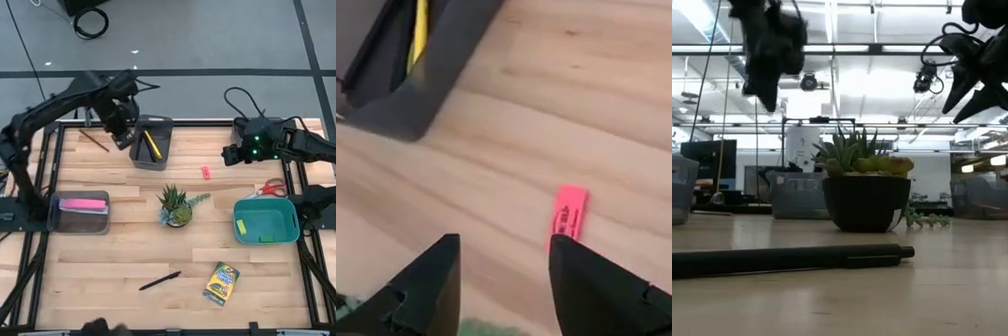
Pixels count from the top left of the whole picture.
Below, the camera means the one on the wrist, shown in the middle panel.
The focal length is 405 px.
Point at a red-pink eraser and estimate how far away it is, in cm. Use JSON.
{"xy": [569, 215], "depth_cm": 27.8}
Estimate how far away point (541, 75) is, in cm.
31.8
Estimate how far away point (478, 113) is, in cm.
33.9
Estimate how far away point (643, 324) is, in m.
0.062
